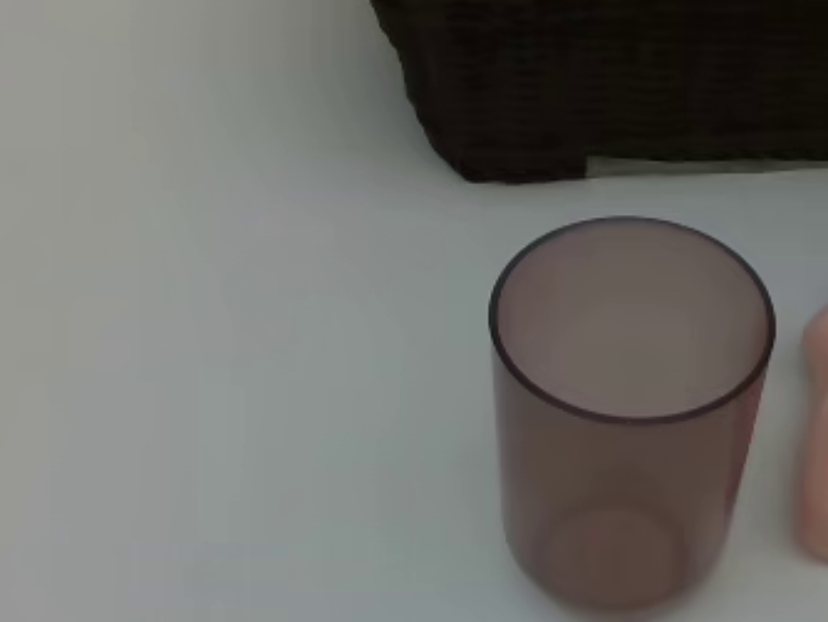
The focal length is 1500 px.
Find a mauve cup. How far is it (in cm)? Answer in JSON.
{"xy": [630, 323], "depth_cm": 37.6}
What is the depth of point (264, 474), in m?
0.45
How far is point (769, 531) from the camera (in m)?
0.44
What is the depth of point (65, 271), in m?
0.49
